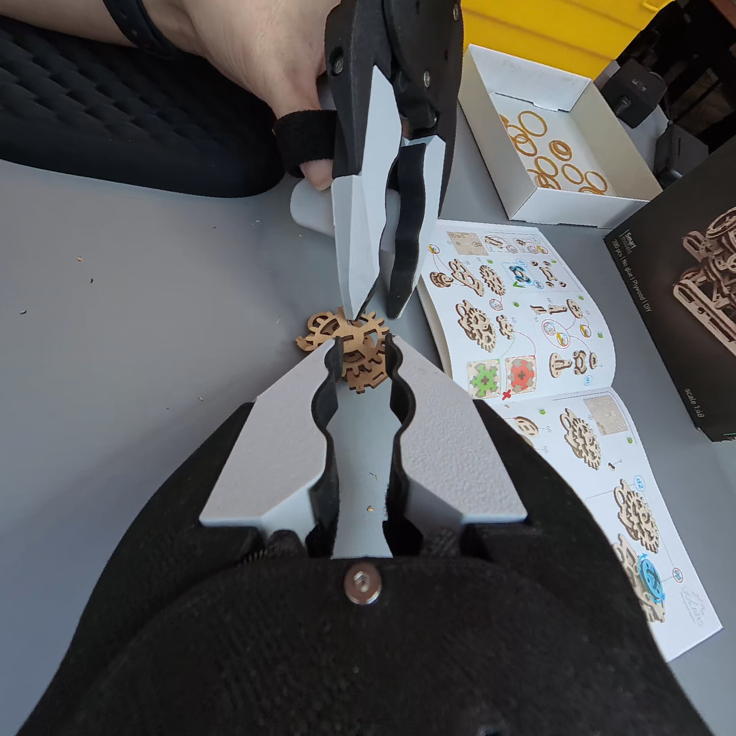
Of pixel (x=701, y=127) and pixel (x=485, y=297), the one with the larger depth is pixel (x=701, y=127).
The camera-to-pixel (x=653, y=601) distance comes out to 181 millimetres.
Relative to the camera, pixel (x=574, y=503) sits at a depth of 66 millimetres.
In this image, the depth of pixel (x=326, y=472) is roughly 73 millimetres.
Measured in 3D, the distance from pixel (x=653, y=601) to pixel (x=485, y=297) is 207 millimetres.
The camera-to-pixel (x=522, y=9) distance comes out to 284 millimetres.
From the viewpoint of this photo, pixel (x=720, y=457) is 239 millimetres away.
